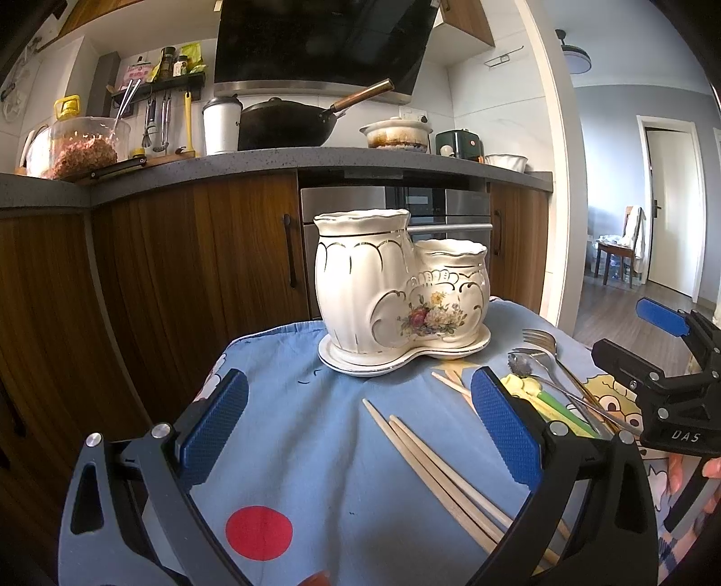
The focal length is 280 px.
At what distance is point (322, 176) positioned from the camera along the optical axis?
0.573 metres

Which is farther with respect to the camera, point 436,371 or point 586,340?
point 586,340

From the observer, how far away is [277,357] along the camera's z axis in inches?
11.34

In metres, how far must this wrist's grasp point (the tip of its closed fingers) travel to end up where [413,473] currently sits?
0.089

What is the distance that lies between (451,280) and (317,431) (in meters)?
0.169

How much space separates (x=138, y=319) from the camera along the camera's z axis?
0.449 metres

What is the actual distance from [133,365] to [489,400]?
674 mm

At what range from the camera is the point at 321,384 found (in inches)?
9.72

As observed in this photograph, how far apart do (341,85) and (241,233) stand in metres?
0.910

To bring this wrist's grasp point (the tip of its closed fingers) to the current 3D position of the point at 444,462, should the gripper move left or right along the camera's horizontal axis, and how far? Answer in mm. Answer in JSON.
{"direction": "right", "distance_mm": 59}

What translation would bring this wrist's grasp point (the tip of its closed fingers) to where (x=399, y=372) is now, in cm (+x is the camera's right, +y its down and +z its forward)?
(4.2, 3.9, 13.3)

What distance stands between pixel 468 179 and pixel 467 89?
872mm

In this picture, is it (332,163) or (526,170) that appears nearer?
(332,163)

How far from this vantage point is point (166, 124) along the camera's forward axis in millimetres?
704

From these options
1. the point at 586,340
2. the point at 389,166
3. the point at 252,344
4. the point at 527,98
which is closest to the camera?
the point at 252,344

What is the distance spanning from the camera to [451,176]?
28.31 inches

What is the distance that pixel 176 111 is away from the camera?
71.6 centimetres

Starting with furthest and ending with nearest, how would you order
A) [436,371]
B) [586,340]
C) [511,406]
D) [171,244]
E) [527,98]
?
[586,340] > [527,98] > [171,244] > [436,371] > [511,406]

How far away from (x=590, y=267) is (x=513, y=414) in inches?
136.91

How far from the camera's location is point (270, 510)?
0.398 ft

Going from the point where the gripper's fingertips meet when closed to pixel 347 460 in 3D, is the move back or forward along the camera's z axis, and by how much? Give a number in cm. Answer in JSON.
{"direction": "forward", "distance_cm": 3.4}

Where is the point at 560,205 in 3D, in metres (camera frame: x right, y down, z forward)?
(0.842, -0.377, 0.872)

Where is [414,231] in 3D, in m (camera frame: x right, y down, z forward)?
(0.135, -0.153, 0.629)

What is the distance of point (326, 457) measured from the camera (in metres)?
0.165

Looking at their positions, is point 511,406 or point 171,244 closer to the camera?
point 511,406

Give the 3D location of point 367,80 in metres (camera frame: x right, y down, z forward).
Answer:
(0.047, -0.951, 0.952)

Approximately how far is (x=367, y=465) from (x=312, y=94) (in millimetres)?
1290
